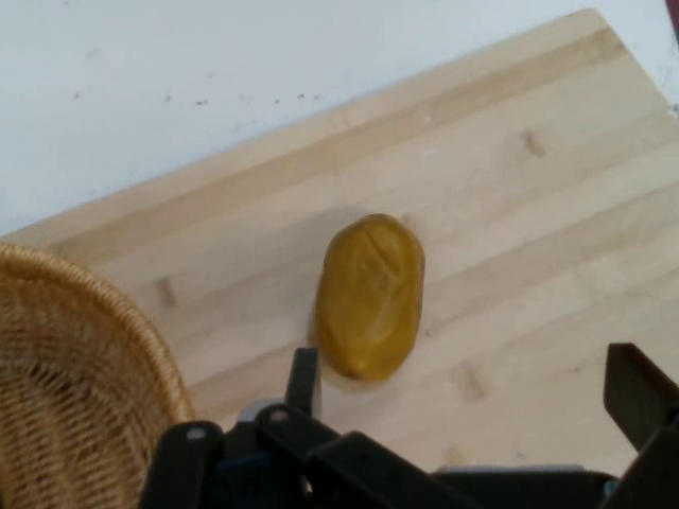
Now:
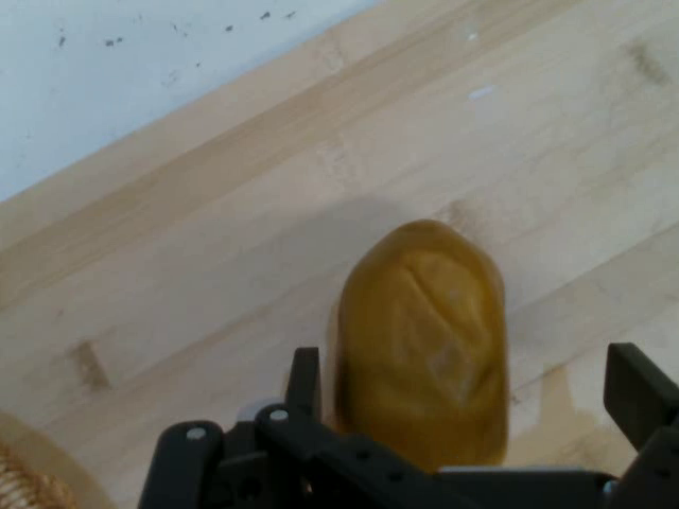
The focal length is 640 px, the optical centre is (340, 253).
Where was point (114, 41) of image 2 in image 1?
[202, 102]
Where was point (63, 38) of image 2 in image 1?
[169, 97]
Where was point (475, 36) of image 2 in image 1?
[429, 119]
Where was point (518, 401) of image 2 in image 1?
[429, 335]
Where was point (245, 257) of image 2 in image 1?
[271, 236]
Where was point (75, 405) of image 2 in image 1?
[156, 314]
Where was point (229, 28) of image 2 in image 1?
[277, 101]
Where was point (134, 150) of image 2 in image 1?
[208, 167]
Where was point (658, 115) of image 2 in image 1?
[535, 174]
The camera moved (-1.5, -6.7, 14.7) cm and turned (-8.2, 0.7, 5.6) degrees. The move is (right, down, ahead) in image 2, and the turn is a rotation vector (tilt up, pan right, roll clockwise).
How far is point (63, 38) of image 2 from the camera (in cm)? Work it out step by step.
In image 1: (169, 97)
Lens distortion: small
With the camera's turn undone = (169, 97) rotated by (8.2, -0.7, -5.6) degrees = (133, 14)
Disparity in x = 133 − 63 = 70 px
Pixels from centre = 133 − 340 = -207 px
Depth = (focal length × move right − pixels from centre × move ahead) / disparity = (640 × (-1.5) − (-207) × 14.7) / 70 = (-960 − (-3042.9)) / 70 = 2082.9 / 70 = 29.8 cm
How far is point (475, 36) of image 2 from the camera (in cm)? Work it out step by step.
In image 1: (429, 119)
Lens distortion: small
With the camera's turn undone = (429, 119) rotated by (8.2, -0.7, -5.6) degrees = (406, 12)
Disparity in x = 406 − 475 = -69 px
Pixels from centre = 406 − 340 = 66 px
Depth = (focal length × move right − pixels from centre × move ahead) / disparity = (640 × (-1.5) − 66 × 14.7) / (-69) = (-960 − 970.2) / (-69) = -1930.2 / (-69) = 28.0 cm
